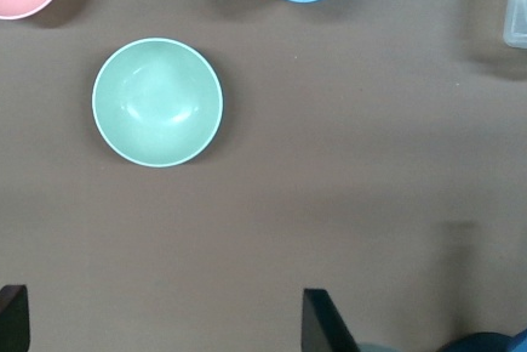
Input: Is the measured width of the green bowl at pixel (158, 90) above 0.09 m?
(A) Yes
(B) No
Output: (A) Yes
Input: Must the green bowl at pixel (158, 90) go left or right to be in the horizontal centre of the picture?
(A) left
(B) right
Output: (B) right
